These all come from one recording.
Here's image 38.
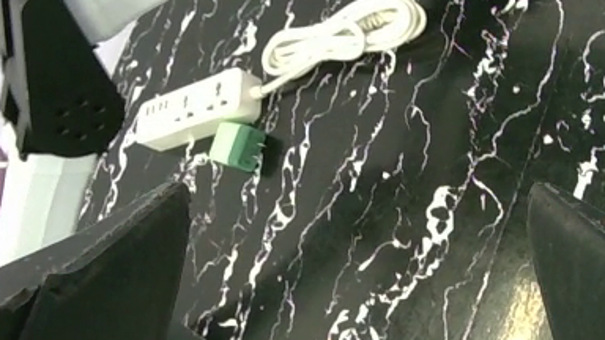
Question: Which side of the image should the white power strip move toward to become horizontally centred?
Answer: Right.

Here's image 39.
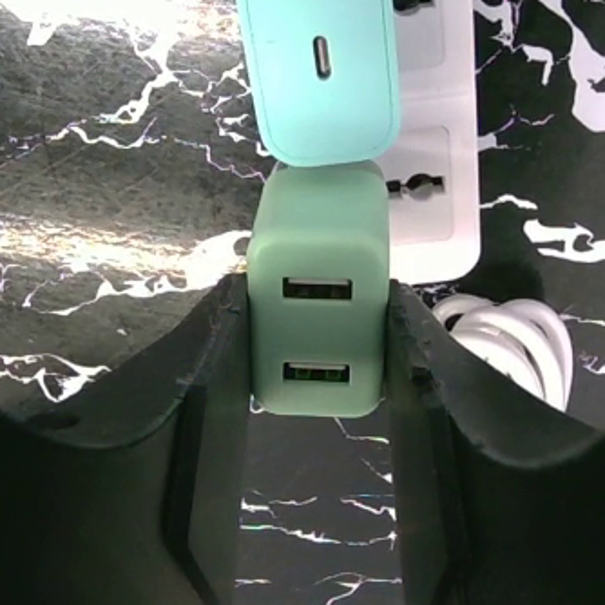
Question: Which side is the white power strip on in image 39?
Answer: Right.

